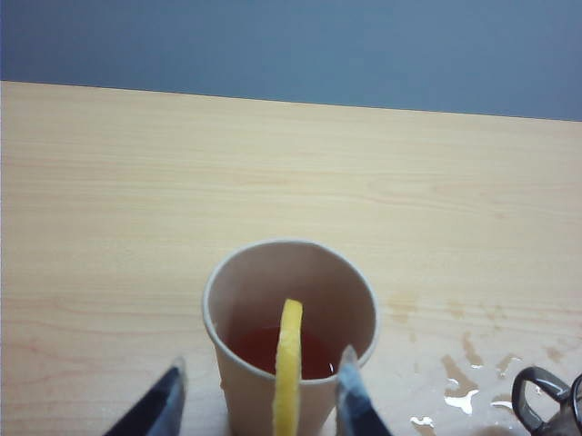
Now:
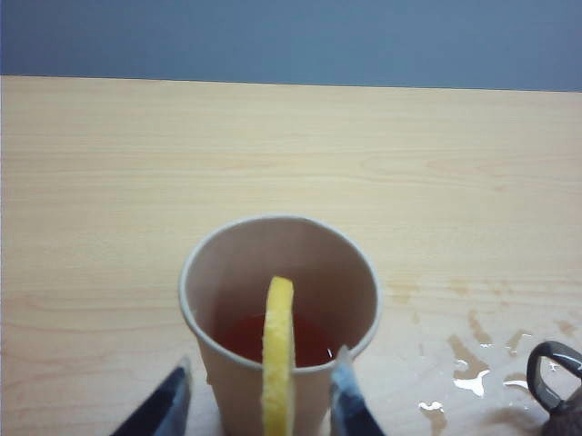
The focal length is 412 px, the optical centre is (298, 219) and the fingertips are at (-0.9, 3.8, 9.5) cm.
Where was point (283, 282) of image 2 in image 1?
[294, 304]
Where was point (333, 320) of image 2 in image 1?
[335, 336]
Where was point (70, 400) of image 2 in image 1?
[94, 396]
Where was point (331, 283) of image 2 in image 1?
[335, 303]
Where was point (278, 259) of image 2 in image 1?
[288, 279]
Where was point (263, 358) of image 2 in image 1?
[276, 371]
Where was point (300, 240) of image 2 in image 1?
[309, 263]
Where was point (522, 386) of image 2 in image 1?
[508, 407]
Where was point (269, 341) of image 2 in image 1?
[282, 356]
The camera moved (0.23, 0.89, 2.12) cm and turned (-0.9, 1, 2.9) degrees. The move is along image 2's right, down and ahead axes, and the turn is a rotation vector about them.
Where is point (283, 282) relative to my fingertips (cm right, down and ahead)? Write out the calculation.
In image 1: (294, 304)
Lens distortion: small
With the camera's turn undone = (294, 304) rotated by (0.9, -1, -2.9) degrees = (291, 298)
Parallax in y = 298 − 282 = 16 px
Pixels from centre = 298 − 219 = 79 px
Depth = (focal length × move down − pixels from centre × move ahead) / parallax = (412 × 0.89 − 79 × 2.12) / 16 = (366.68 − 167.48) / 16 = 199.2 / 16 = 12.4 cm
Right of the camera = (x − centre x) × depth / focal length = (283 − 298) × 12.4 / 412 = -0.5 cm
Down from the camera = (y − centre y) × depth / focal length = (282 − 219) × 12.4 / 412 = 1.9 cm
From the fingertips = (right, down, depth) − fingertips = (-0.5, 1.9, 12.4) − (-0.9, 3.8, 9.5) = (0.4, -1.9, 2.9) cm
Between the fingers? no
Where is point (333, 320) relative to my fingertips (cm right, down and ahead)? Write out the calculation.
In image 1: (335, 336)
Lens distortion: small
With the camera's turn undone = (335, 336) rotated by (0.9, -1, -2.9) degrees = (333, 327)
Parallax in y = 327 − 320 = 7 px, too small to triangulate
Depth ≈ 19.1 cm
Right of the camera = (x − centre x) × depth / focal length = (333 − 298) × 19.1 / 412 = 1.6 cm
Down from the camera = (y − centre y) × depth / focal length = (320 − 219) × 19.1 / 412 = 4.7 cm
From the fingertips = (right, down, depth) − fingertips = (1.6, 4.7, 19.1) − (-0.9, 3.8, 9.5) = (2.5, 0.9, 9.6) cm
Between the fingers? no
